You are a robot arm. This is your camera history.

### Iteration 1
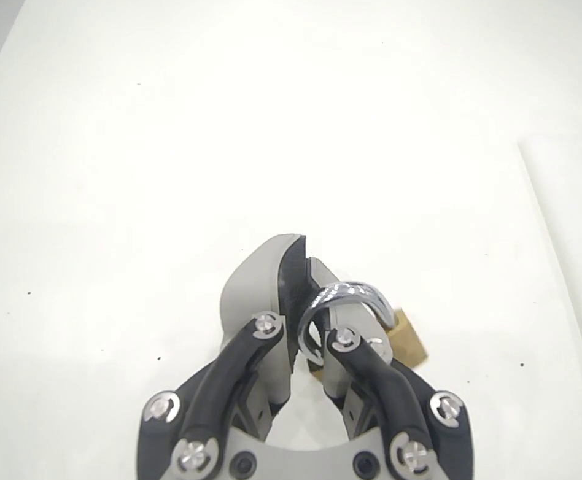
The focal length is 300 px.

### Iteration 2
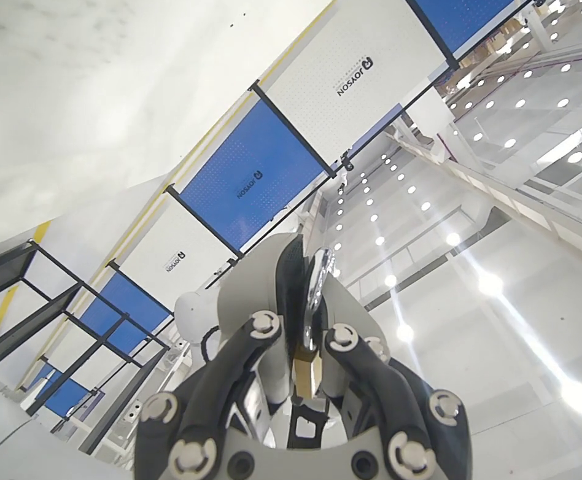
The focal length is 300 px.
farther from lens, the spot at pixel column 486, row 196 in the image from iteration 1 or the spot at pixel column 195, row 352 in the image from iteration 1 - The spot at pixel column 486, row 196 in the image from iteration 1.
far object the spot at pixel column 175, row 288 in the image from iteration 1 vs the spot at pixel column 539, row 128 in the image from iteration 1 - The spot at pixel column 539, row 128 in the image from iteration 1.
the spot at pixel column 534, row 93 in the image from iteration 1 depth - 23 cm.
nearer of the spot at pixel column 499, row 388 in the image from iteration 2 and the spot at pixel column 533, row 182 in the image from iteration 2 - The spot at pixel column 499, row 388 in the image from iteration 2.
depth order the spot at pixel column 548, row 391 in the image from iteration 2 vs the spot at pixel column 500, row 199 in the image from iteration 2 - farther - The spot at pixel column 500, row 199 in the image from iteration 2.
